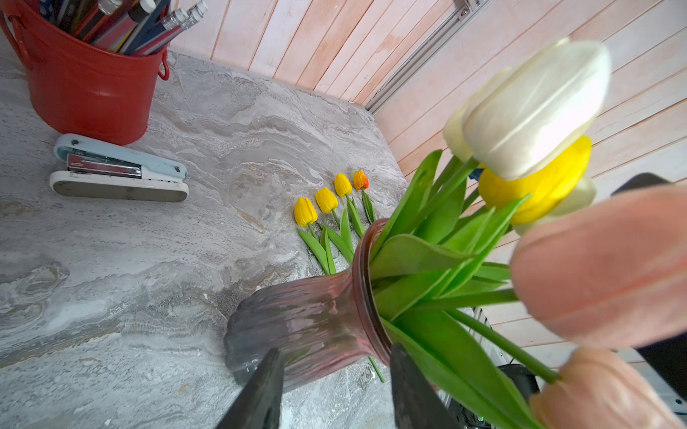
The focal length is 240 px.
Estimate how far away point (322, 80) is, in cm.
61.9
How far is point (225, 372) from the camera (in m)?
0.250
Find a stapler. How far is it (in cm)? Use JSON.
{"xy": [115, 172], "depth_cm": 23.4}
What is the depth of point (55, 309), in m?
0.192
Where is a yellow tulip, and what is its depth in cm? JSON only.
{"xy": [304, 210], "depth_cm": 39.1}
